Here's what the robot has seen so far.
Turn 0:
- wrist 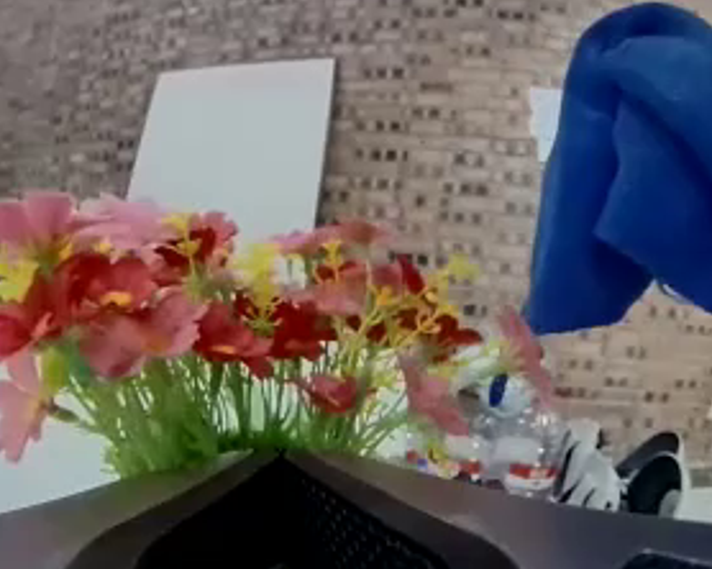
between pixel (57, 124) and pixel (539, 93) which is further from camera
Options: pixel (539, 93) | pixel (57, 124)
pixel (57, 124)
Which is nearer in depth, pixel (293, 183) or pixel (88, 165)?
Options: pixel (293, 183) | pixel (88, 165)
pixel (293, 183)
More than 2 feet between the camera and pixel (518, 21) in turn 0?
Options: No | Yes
Yes
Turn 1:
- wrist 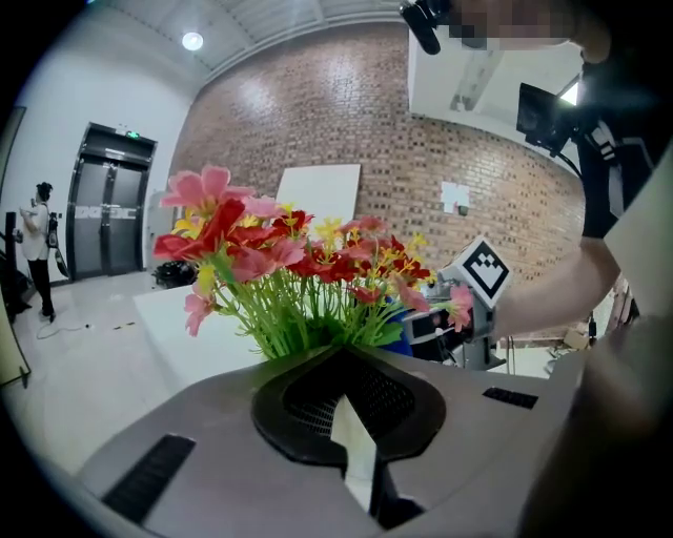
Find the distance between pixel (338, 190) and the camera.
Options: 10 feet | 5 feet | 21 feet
5 feet
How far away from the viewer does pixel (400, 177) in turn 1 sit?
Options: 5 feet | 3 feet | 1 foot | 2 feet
5 feet
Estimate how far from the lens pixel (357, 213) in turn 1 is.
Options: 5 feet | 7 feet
5 feet
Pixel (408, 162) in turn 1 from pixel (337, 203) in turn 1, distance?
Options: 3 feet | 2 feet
3 feet
